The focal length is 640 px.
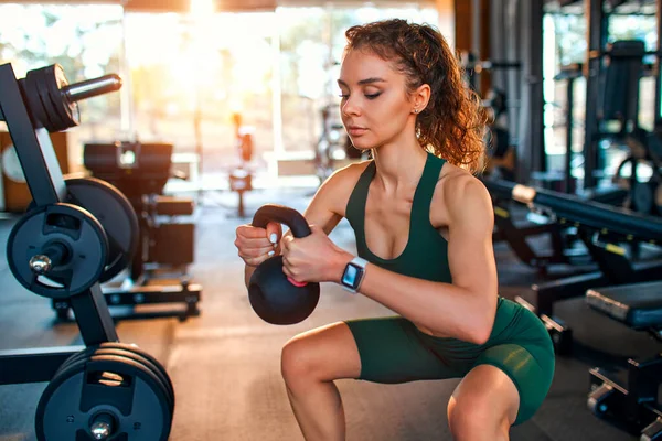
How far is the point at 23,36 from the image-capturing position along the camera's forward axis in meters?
7.87

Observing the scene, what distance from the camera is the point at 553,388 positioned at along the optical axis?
2100 mm

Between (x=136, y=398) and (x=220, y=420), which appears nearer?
(x=136, y=398)

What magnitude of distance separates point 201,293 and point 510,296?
5.15ft

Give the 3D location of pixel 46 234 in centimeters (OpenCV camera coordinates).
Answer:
(-66, 3, 148)

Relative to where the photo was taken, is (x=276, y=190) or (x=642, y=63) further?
(x=276, y=190)

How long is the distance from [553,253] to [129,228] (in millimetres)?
2605

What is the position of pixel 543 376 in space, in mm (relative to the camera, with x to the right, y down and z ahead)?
(388, 285, 1164)

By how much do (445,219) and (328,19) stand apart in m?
8.02

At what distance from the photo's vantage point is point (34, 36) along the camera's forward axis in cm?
788

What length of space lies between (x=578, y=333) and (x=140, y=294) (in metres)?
1.96

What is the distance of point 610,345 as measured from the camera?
2.51m

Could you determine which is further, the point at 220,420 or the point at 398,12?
the point at 398,12

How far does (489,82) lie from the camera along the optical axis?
27.6ft

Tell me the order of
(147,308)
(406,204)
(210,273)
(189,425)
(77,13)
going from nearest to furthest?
1. (406,204)
2. (189,425)
3. (147,308)
4. (210,273)
5. (77,13)

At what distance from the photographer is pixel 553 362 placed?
121 cm

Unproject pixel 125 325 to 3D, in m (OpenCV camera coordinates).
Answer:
(-0.94, 0.48, 2.91)

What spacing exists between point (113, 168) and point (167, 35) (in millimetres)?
5772

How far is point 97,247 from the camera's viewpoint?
150 centimetres

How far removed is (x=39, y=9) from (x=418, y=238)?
8.12 metres

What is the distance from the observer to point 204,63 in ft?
27.4

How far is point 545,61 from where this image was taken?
7.34 metres

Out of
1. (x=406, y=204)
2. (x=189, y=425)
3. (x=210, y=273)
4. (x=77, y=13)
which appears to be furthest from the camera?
(x=77, y=13)
